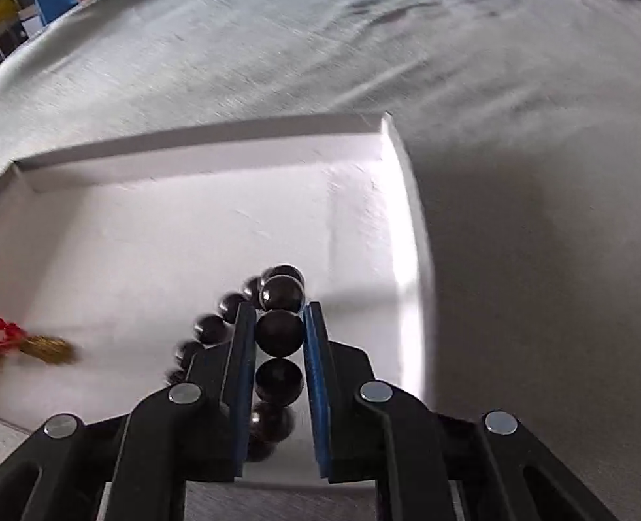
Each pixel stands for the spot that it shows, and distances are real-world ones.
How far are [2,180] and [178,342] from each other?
21.1 centimetres

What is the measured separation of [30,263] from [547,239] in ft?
1.06

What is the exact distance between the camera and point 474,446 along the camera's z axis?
2.69 inches

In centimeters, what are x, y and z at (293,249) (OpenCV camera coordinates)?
(-1.4, -0.6, 20.7)

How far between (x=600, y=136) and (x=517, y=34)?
7.73 inches

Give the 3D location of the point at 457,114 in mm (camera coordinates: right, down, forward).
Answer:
(105, -106, 276)

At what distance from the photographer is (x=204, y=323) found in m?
0.17

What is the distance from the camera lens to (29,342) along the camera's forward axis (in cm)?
17.7

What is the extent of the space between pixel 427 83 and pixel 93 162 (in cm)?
27.1

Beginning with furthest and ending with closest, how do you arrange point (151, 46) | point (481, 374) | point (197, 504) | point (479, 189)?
point (151, 46) → point (479, 189) → point (481, 374) → point (197, 504)

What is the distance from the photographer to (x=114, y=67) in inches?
16.32

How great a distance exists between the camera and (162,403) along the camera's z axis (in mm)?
70

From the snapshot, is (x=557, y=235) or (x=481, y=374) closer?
(x=481, y=374)

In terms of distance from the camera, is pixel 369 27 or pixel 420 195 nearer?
pixel 420 195

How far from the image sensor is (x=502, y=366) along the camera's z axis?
0.16 meters

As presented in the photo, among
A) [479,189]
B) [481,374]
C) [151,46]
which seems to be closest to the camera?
[481,374]

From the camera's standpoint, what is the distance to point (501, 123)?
0.27 meters

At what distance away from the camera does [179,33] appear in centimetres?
45.1

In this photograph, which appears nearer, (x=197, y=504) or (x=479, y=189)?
(x=197, y=504)

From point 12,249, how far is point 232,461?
271 millimetres

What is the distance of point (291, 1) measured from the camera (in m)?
0.49

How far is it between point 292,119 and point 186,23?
402 mm

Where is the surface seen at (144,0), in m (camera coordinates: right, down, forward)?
(-0.343, -0.517, 0.624)
